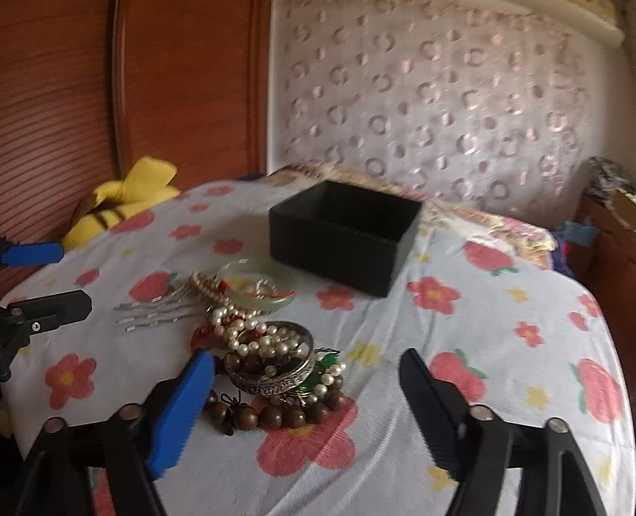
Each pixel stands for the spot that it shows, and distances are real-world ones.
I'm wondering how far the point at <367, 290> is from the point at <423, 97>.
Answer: 195 centimetres.
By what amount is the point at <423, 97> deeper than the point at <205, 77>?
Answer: 77 centimetres.
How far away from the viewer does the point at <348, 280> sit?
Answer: 26 centimetres.
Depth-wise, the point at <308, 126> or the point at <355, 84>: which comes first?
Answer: The point at <355, 84>.
